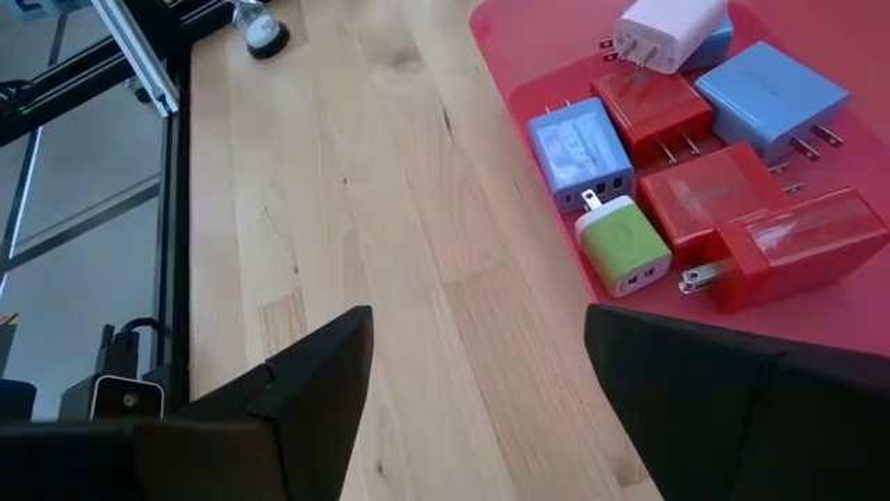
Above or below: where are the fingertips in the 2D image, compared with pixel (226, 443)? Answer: Above
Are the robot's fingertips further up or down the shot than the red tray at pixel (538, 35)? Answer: Down
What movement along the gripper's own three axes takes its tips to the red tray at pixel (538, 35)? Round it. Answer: Right by 0.05 meters, up by 0.08 meters and forward by 0.24 meters
